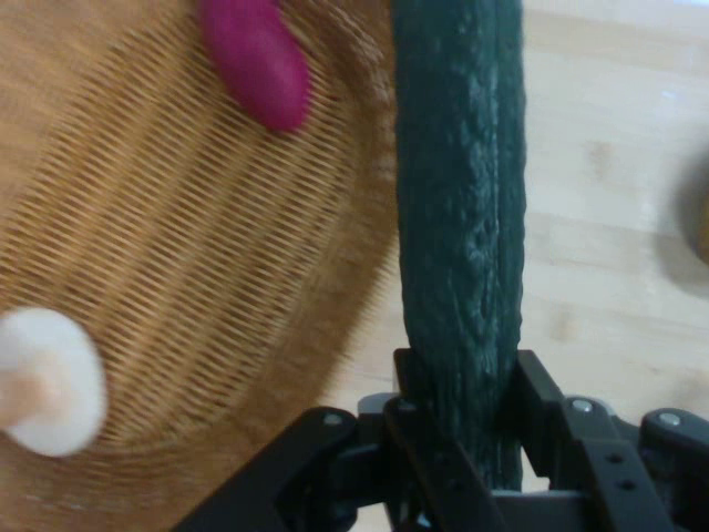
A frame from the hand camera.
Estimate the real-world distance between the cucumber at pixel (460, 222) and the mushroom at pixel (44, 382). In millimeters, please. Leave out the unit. 297
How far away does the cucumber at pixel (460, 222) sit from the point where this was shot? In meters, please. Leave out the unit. 0.146
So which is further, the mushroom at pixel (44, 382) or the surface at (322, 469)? mushroom at pixel (44, 382)
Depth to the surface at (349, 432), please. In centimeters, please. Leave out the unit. 12.9
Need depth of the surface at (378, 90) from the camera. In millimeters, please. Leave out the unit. 376
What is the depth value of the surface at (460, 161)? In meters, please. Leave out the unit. 0.144
